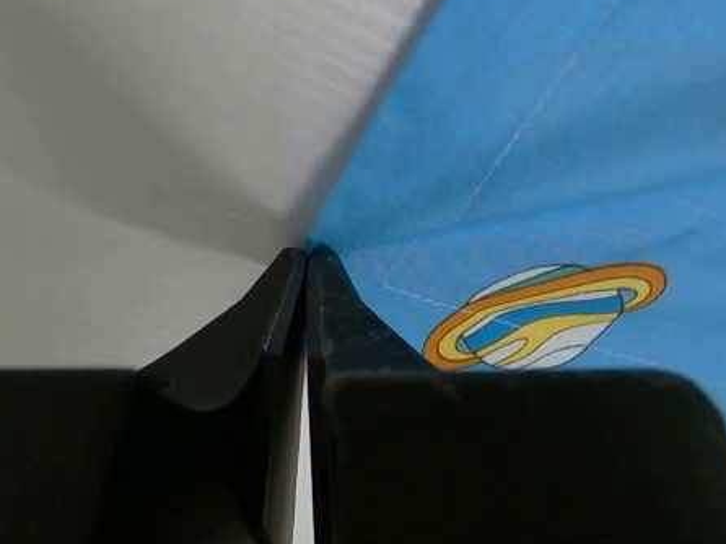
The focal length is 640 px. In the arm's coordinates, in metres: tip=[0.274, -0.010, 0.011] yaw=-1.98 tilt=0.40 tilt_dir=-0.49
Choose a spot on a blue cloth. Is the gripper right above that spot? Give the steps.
Blue cloth: pixel (621, 93)
Spot straight below the gripper: (305, 261)
Gap right in the image ≈ 0.064 m
Gap up in the image ≈ 0.042 m
Image right, in the arm's axes = (cos(yaw), sin(yaw)) = (cos(-1.98), sin(-1.98)) = (-0.398, -0.917)
Image up, in the arm's axes = (-sin(yaw), cos(yaw)) = (0.917, -0.398)
Move = gap right × image right + gap up × image up = 0.064 × (-0.398, -0.917) + 0.042 × (0.917, -0.398) = (0.013, -0.075) m
Goal = tip + move = (0.274, -0.010) + (0.013, -0.075) = (0.287, -0.085) m
Length of the move = √(0.013² + (-0.075)²) = 0.076 m
Lined up (within 0.02 m)? 0.076 ≥ 0.02, so no
